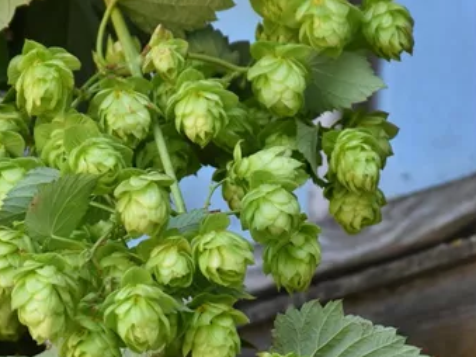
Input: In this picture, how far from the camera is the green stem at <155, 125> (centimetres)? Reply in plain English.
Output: The green stem at <155, 125> is at a depth of 78.4 centimetres.
